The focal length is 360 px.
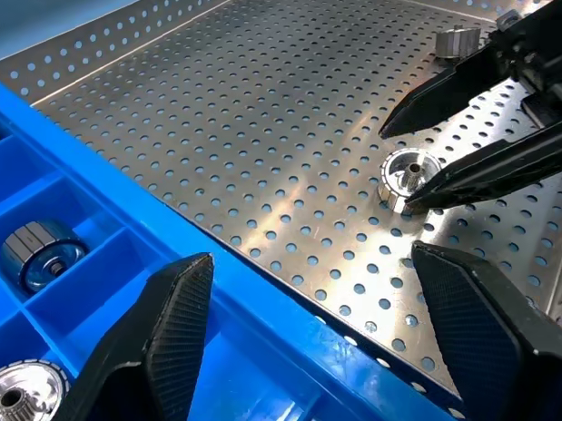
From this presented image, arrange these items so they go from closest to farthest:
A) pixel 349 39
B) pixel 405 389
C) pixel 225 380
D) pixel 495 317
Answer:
pixel 495 317 < pixel 405 389 < pixel 225 380 < pixel 349 39

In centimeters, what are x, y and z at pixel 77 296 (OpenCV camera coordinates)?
(-9.4, 4.0, 16.4)

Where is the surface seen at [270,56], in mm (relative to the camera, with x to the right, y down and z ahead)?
(-11, -151, 350)

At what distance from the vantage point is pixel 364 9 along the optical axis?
41.2 centimetres

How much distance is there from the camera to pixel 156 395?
0.064 m

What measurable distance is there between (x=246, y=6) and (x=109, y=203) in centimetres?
35.2

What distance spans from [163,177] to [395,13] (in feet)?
1.086

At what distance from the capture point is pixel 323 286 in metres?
0.195

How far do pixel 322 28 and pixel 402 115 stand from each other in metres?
0.212

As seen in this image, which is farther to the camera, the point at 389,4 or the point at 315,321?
the point at 389,4

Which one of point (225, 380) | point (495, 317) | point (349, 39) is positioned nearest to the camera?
point (495, 317)

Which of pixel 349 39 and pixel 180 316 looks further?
pixel 349 39

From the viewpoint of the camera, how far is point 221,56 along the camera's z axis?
0.352 m

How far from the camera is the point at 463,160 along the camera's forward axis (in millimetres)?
179

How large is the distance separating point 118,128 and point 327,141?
168 mm

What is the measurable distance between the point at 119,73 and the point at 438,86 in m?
0.286

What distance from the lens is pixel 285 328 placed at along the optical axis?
0.118m

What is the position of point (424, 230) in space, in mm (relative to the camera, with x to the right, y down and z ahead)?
(87, 12, 218)

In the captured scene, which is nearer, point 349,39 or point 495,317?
point 495,317

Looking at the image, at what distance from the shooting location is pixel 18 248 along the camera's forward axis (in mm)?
164

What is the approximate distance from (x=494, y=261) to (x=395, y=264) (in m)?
0.057

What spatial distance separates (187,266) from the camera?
0.301 feet

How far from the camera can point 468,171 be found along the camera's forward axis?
17.1 cm
